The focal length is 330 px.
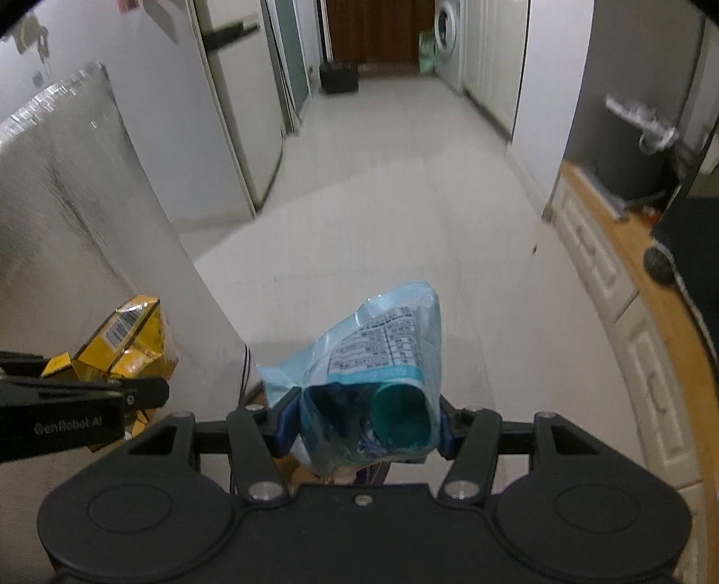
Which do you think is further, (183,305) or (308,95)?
(308,95)

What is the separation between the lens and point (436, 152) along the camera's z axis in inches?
54.67

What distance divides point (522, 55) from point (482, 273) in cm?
98.1

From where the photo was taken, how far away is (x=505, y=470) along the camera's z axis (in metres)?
0.637

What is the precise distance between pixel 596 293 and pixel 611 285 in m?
0.088

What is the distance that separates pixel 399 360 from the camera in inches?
4.31

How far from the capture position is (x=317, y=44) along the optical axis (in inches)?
77.18

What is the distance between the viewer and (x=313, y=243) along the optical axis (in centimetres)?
107.3

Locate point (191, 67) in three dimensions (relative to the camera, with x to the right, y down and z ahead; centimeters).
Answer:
(-50.9, -70.6, 67.2)

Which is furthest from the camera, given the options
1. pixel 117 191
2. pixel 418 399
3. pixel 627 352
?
pixel 627 352

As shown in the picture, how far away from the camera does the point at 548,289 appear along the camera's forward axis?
90.9cm

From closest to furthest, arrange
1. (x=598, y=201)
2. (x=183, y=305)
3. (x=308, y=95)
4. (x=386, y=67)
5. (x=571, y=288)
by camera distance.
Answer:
1. (x=183, y=305)
2. (x=598, y=201)
3. (x=571, y=288)
4. (x=308, y=95)
5. (x=386, y=67)

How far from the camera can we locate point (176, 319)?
493mm

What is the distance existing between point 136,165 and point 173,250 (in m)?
0.165

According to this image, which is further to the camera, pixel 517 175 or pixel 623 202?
pixel 517 175

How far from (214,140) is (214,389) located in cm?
78.0

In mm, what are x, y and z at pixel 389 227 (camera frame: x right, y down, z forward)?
(71, -281, 1097)

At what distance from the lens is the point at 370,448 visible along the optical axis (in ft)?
0.354

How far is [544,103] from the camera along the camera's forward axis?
89.9 cm

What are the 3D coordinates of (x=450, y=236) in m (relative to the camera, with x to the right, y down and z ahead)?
(0.271, -0.247, 1.056)

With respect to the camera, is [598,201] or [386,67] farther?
[386,67]

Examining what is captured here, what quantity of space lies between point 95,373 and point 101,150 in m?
0.337

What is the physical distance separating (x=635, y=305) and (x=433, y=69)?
249.9cm
